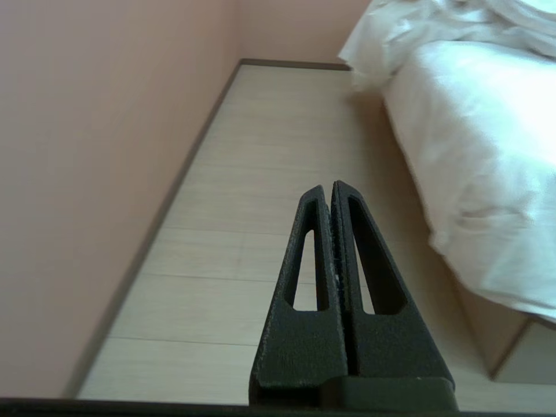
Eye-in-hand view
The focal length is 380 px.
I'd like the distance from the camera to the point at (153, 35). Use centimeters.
107.4
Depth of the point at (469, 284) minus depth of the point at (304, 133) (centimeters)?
-112.3
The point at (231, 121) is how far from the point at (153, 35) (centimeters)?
75.0
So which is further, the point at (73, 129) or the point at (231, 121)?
point at (231, 121)
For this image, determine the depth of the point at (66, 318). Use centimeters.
73.2
